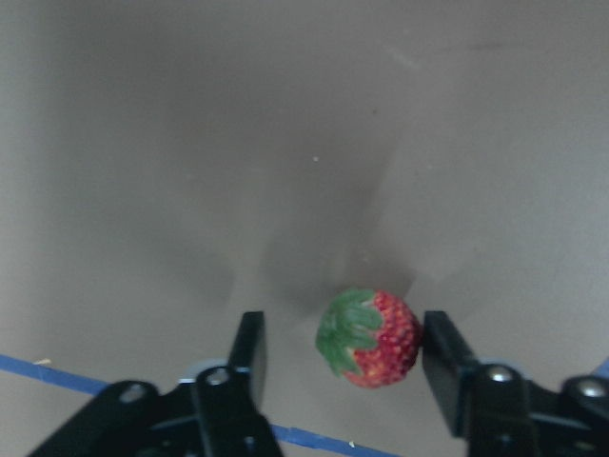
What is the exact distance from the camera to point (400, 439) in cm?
19.7

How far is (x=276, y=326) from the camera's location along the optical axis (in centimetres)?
16.3

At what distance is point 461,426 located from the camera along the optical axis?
11.3 centimetres

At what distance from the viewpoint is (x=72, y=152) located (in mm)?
130

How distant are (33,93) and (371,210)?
0.101 m

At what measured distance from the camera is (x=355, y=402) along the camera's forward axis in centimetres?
18.5

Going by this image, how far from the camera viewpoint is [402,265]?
0.147 metres

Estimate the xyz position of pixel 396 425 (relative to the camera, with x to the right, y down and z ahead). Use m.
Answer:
(0.036, 0.085, 0.192)

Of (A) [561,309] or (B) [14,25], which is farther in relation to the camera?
(A) [561,309]

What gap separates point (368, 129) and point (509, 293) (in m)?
0.077

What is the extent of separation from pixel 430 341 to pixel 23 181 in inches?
5.28

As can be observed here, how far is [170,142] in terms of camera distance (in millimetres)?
127

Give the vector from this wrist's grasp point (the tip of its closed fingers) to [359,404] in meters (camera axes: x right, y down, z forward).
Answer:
(0.008, 0.035, 0.026)

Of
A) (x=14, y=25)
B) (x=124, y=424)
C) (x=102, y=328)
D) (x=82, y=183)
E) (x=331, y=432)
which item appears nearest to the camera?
(x=124, y=424)

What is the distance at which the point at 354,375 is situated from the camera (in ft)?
0.459

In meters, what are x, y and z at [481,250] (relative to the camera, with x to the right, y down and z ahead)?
(0.054, 0.008, 0.143)

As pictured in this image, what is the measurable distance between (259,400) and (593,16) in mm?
131

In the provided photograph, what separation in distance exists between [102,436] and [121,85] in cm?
8.6

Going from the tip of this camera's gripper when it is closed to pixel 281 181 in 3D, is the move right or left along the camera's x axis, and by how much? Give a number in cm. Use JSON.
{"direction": "left", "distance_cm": 2.1}

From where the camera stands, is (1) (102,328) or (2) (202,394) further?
(1) (102,328)

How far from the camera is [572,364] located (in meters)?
0.169

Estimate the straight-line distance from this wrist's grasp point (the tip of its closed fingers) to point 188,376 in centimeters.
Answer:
6.5

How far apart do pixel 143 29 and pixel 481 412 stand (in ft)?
0.386

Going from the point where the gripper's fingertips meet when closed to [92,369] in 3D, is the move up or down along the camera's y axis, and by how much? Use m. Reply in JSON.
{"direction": "down", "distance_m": 0.019}

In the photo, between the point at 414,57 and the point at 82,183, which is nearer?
the point at 414,57

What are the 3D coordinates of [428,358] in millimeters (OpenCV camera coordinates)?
(36, 41, 138)

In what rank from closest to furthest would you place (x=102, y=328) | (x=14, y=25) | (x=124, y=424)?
(x=124, y=424) → (x=14, y=25) → (x=102, y=328)
